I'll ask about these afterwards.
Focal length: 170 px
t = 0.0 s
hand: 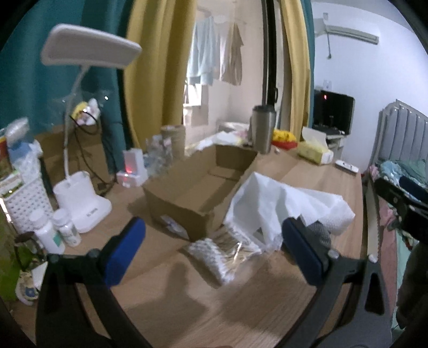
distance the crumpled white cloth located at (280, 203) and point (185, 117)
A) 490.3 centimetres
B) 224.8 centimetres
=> B
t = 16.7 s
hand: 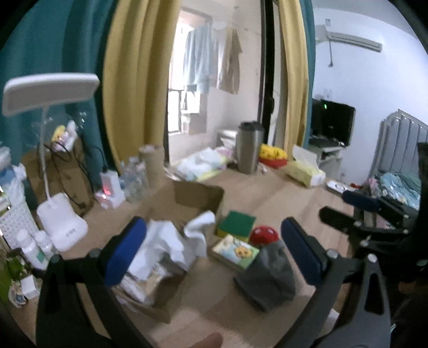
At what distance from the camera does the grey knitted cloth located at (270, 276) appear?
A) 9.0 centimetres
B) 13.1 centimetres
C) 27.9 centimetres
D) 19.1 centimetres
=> D
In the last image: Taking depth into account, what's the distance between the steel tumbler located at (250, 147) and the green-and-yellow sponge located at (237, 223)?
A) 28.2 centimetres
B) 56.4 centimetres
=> A
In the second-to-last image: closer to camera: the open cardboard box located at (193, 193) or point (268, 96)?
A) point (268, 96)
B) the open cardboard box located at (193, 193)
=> B
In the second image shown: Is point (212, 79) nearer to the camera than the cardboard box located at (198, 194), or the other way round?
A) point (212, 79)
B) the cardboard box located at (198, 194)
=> B
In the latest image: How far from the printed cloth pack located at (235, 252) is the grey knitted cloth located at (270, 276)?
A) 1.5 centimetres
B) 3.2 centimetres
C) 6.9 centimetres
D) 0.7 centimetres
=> C
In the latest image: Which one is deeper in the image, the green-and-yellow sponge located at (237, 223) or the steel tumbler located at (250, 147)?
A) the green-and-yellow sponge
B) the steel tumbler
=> B
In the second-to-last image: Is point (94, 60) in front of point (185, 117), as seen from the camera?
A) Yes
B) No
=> A
